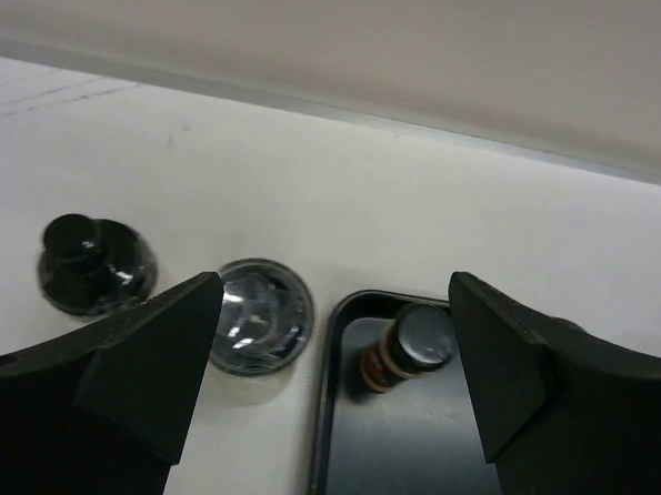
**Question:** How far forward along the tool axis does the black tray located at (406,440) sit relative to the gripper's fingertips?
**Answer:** 0.7 cm or so.

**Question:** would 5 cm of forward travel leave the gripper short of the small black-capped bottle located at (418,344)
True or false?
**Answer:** false

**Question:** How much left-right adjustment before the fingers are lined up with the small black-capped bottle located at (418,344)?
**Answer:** Roughly 4.7 cm to the right for the small black-capped bottle located at (418,344).

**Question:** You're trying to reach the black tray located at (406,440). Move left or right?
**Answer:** Pretty sure it's right.

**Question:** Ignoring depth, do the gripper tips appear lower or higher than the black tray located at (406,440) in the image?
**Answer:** The gripper tips are higher in the image.

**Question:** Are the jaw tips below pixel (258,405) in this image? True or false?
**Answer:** False.

